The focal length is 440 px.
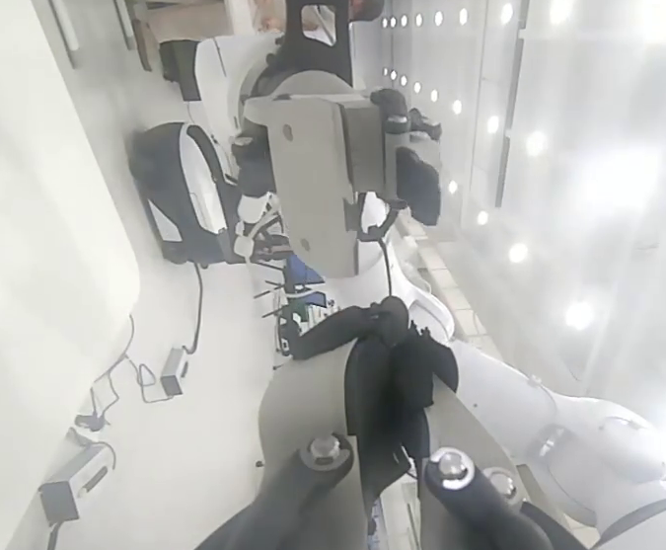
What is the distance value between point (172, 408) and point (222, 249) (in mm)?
884

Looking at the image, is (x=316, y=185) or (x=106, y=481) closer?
(x=316, y=185)

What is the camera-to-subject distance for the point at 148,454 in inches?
80.13

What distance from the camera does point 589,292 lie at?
446.3cm

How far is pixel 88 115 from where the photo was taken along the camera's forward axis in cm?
210.9

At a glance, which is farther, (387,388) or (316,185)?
(316,185)

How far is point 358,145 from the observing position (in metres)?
0.22

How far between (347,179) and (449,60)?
736.4cm

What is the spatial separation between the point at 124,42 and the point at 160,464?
2.07 metres

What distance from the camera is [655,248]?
12.429ft

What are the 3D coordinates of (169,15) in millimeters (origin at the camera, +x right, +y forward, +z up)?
(-815, 2791, 1316)

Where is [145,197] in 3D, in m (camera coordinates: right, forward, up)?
(-0.889, 2.455, 0.338)

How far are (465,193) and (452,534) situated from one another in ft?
22.35

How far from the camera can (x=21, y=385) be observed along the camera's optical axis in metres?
0.38

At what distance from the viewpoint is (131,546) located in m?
1.75

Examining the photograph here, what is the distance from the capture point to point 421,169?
21.5 centimetres

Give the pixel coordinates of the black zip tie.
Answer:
(394, 401)
